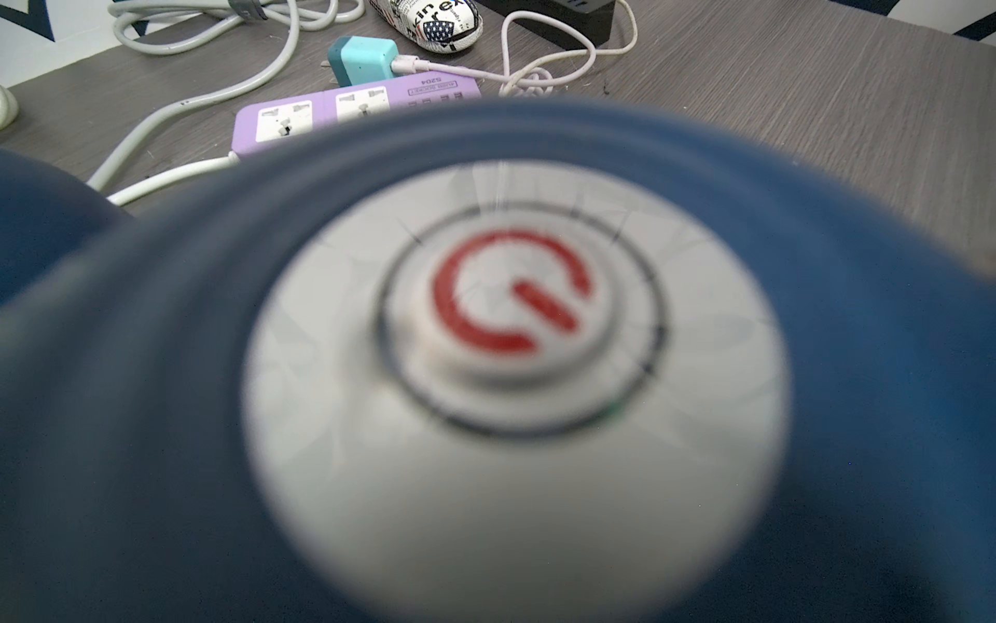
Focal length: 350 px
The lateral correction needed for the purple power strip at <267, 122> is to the left.
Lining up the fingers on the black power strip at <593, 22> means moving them 8 centimeters right and 15 centimeters up.
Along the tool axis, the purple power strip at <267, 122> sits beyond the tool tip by 18 centimeters.
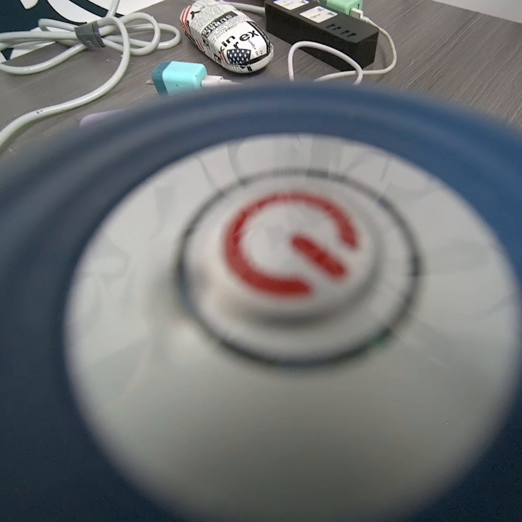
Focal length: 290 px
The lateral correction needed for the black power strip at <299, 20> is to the right.
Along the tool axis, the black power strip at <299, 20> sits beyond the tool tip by 37 centimeters.
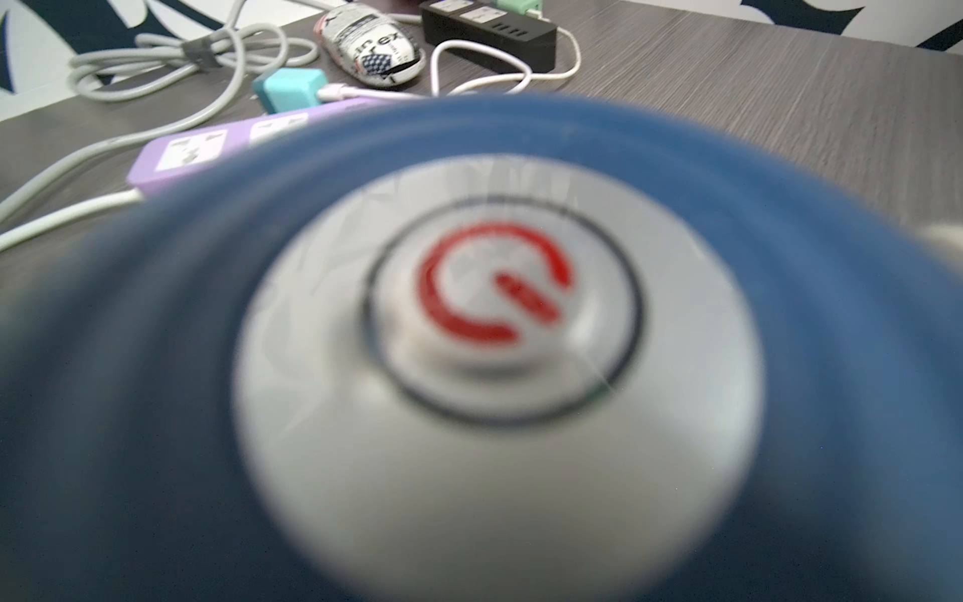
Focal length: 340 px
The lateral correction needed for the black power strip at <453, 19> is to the left.
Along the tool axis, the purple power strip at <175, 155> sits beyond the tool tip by 14 centimeters.
